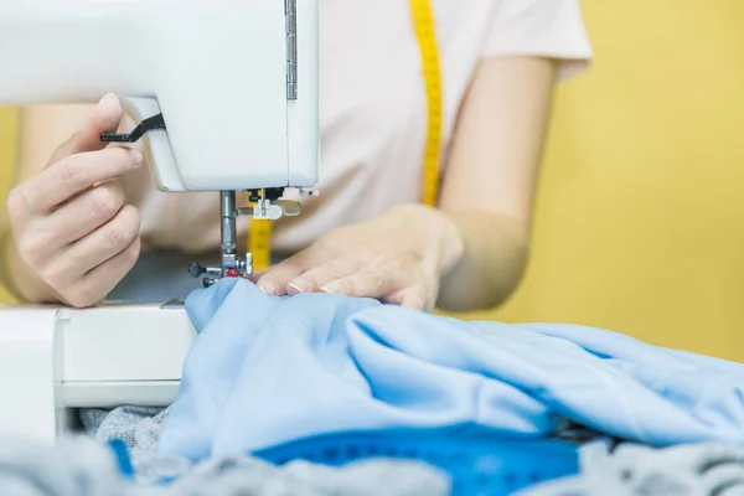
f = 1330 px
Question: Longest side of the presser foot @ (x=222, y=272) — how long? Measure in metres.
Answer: Estimated 0.032 metres.

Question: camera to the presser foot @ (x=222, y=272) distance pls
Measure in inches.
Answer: 26.6 inches, roughly.

